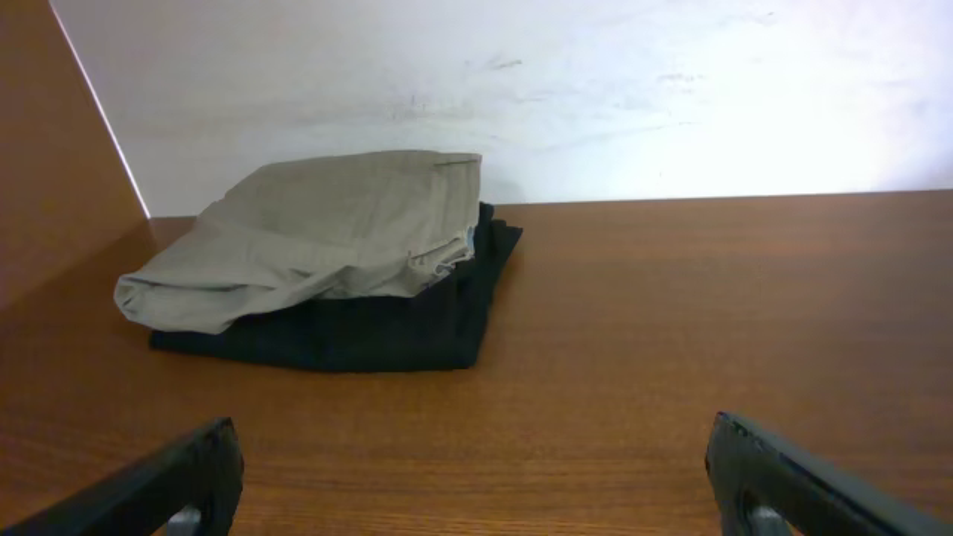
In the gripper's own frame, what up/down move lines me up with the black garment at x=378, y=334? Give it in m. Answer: 0.130 metres down.
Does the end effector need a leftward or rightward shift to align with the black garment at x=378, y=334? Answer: Left.
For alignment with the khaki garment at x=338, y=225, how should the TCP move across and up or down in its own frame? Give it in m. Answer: 0.129 metres left, 0.088 metres down.
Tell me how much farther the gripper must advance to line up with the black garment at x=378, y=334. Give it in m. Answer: 0.232 metres.
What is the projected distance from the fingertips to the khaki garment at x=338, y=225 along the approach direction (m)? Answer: 0.348 metres.
